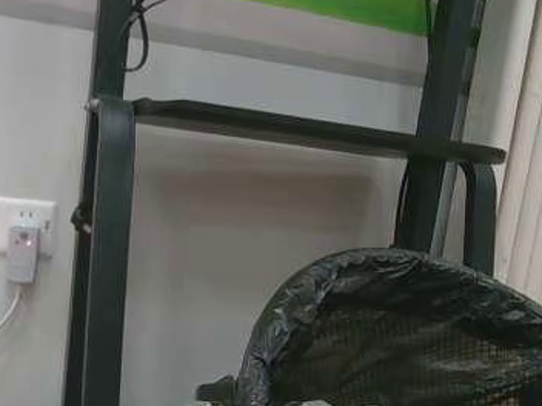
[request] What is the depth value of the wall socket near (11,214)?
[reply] 0.861 m
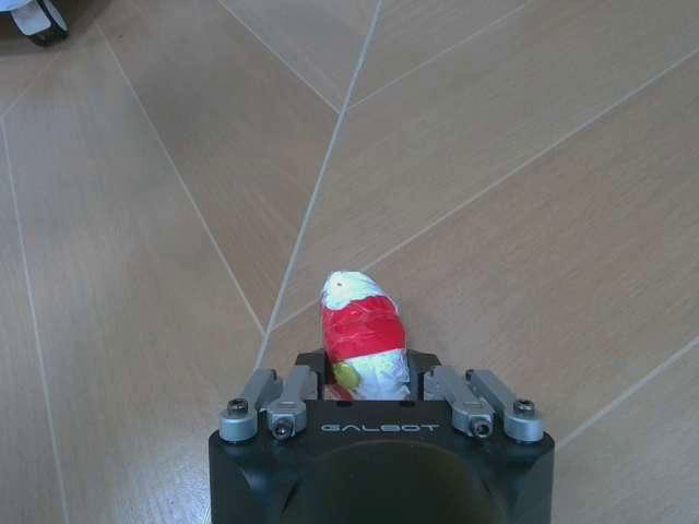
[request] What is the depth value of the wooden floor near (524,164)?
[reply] 0.274 m
